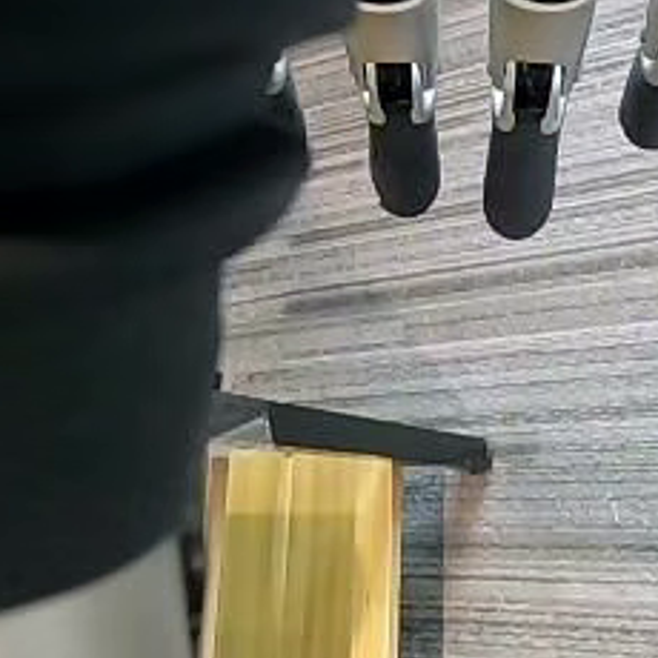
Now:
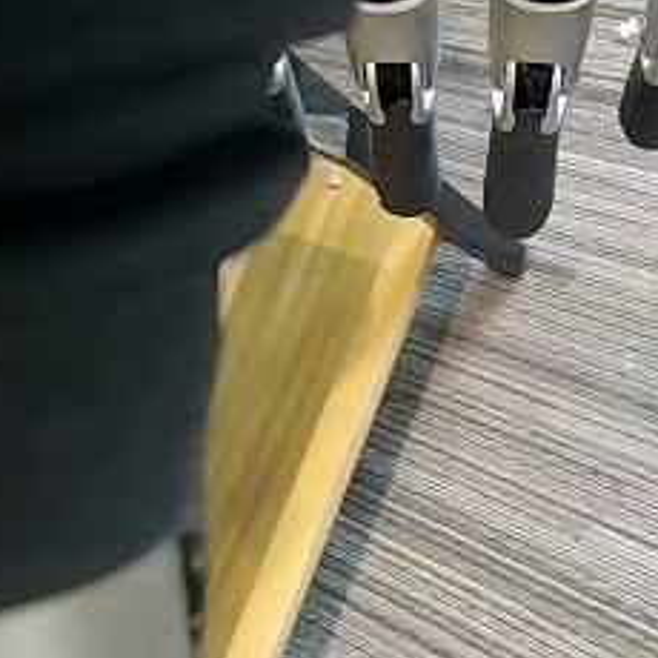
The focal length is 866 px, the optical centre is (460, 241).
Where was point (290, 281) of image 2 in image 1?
[278, 558]
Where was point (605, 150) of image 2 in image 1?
[523, 324]
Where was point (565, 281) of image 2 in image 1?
[531, 456]
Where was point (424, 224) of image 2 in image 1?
[381, 461]
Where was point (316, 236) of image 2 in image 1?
[288, 505]
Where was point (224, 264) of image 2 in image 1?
on the gripper
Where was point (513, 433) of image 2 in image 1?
[538, 621]
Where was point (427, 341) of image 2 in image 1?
[427, 560]
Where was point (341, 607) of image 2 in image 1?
out of view
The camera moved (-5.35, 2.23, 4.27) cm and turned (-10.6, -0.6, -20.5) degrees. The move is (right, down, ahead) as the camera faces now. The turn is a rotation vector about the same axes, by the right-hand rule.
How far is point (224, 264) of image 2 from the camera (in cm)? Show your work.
Same point in image 1: it moves with the camera, so can't triangulate
Depth by eye ≈ 5.9 cm
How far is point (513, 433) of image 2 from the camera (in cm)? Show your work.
Same point in image 1: (538, 621)
Lens distortion: small
Without the rotation = (538, 621) rotated by (10.6, 0.6, 20.5) degrees = (440, 450)
Disparity in x = 440 − 513 = -73 px
Pixels from centre = 440 − 460 = -20 px
Depth = (focal length × move right − pixels from centre × move ahead) ÷ disparity = (866 × (-5.35) − (-20) × 4.27) ÷ (-73) = (-4633.1 − (-85.4)) ÷ (-73) = -4547.7 ÷ (-73) = 62.3 cm
